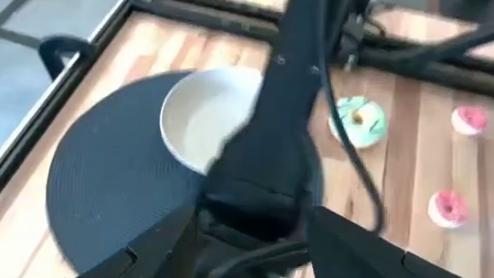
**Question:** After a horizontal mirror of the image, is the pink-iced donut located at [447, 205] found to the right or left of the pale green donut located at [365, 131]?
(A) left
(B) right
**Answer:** (A)

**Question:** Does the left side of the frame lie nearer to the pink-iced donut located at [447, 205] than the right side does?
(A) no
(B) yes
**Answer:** (A)

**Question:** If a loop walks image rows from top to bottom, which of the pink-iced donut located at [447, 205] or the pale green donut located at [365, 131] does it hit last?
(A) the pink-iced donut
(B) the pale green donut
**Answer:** (A)

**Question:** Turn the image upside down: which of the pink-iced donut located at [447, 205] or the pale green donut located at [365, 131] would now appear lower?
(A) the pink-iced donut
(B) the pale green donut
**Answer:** (B)

